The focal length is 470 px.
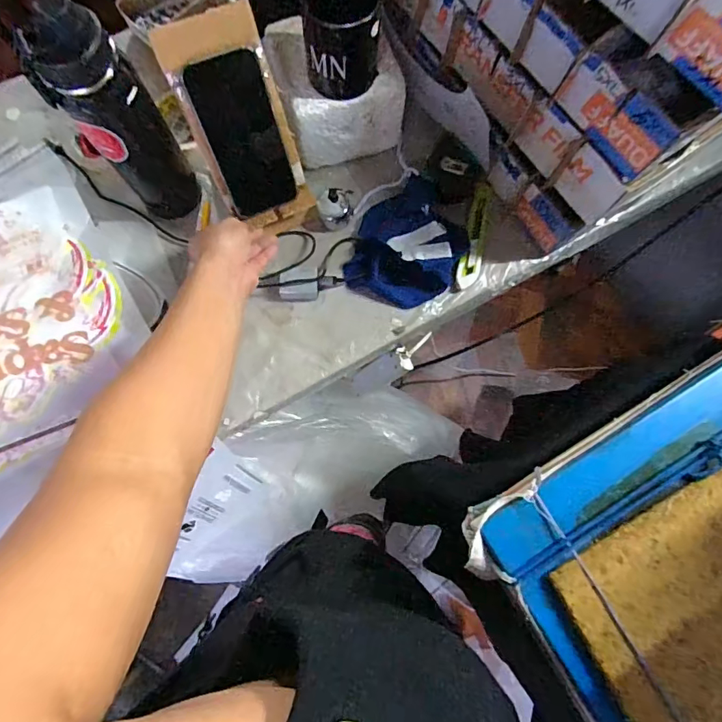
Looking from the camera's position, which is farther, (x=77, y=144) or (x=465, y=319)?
(x=465, y=319)

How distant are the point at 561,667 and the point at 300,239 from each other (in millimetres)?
544

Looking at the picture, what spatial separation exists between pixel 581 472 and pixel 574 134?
355 mm

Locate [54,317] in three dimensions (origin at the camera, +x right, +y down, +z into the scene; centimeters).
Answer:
(-31.5, -4.5, 48.9)

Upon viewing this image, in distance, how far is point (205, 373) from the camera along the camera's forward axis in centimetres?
37.7

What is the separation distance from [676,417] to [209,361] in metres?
0.39

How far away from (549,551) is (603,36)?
45.5cm

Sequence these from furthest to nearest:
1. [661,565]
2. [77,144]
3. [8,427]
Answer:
[77,144] > [8,427] > [661,565]

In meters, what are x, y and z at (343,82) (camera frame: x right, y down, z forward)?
(-0.020, -0.318, 0.543)

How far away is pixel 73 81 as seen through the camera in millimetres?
424

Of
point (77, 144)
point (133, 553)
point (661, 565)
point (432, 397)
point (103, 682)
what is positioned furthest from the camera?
point (432, 397)

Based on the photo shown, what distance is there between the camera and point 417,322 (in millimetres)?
610

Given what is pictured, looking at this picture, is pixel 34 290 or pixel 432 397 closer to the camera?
pixel 34 290

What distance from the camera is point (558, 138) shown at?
52.9 centimetres

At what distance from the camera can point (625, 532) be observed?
37.4 cm

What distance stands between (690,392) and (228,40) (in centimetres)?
54.5

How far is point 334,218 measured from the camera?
636mm

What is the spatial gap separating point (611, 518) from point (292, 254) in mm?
484

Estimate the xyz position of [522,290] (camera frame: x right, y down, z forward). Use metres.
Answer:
(0.502, -0.219, 1.473)

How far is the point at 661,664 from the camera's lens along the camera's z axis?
0.35m

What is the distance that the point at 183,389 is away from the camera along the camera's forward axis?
1.148 feet

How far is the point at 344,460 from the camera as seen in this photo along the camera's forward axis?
2.624 feet
